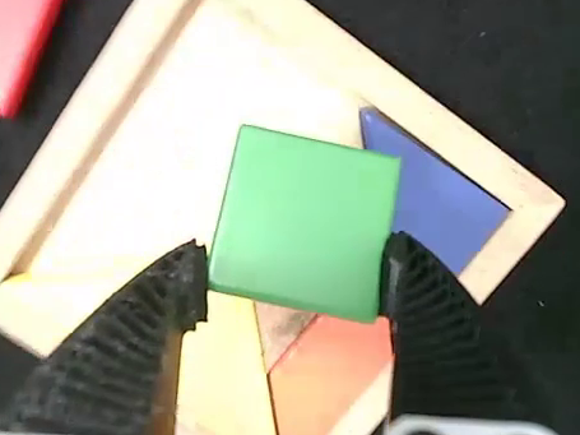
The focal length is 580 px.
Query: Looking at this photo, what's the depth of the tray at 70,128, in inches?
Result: 6.1in
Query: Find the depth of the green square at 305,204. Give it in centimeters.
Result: 13.5cm
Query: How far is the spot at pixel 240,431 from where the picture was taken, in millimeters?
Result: 176mm
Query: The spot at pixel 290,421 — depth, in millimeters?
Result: 176mm
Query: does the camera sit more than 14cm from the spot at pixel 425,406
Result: no
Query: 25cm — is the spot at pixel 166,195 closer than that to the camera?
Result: yes
